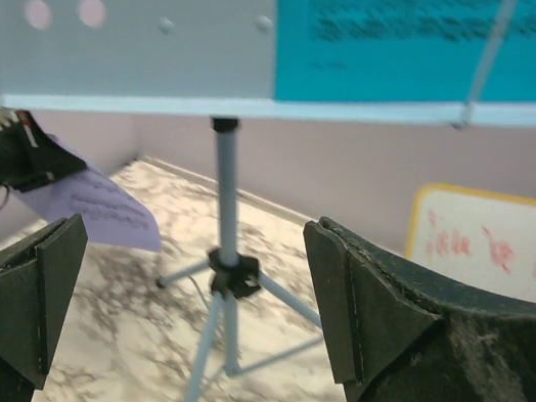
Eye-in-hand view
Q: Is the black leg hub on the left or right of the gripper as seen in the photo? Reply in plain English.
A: Going by the photo, right.
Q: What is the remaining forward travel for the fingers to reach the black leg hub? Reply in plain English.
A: It's 4.2 inches.
